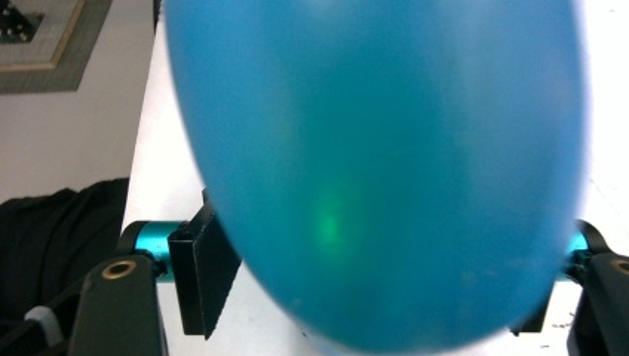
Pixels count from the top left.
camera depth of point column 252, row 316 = 6.8 inches
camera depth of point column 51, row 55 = 48.9 inches
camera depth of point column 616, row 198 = 8.1 inches
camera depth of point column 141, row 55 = 48.5 inches
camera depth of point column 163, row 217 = 7.9 inches
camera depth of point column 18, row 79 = 46.8 inches
